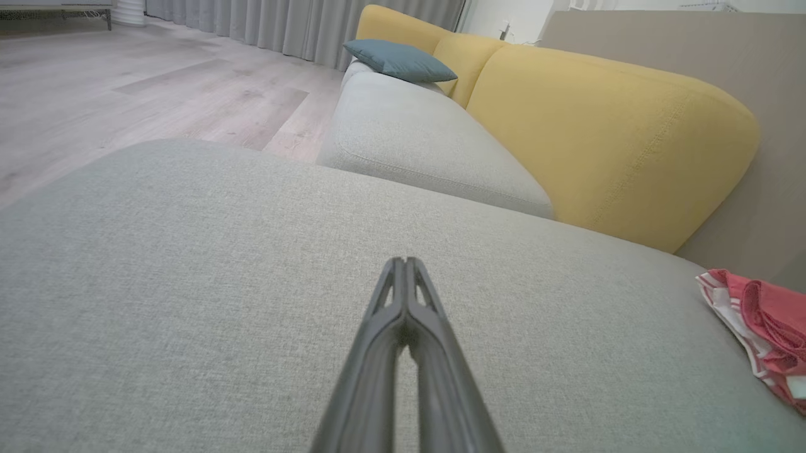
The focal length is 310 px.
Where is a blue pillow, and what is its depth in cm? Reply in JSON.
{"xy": [398, 60], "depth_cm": 153.6}
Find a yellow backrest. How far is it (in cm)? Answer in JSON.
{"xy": [631, 137], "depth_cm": 62.7}
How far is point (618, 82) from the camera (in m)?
0.704
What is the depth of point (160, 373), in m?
0.163
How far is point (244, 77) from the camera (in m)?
2.035
